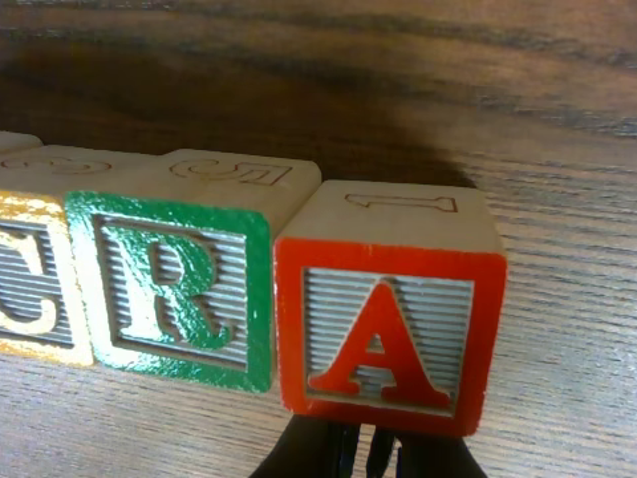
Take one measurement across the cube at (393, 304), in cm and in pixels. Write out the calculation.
True size ≈ 2.9 cm
Edge pixels: (276, 293), (498, 315)
Apparent size = √((498 − 276)² + (315 − 293)²) = 223 px
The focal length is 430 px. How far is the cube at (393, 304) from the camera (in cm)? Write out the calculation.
Distance = focal length × true size ÷ apparent size = 430 × 2.9 ÷ 223 = 5.6 cm
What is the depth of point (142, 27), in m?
0.08
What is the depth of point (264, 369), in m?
0.07
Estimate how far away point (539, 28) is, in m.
0.07
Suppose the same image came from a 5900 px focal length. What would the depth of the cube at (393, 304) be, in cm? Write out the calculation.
Distance = focal length × true size ÷ apparent size = 5900 × 2.9 ÷ 223 = 76.7 cm
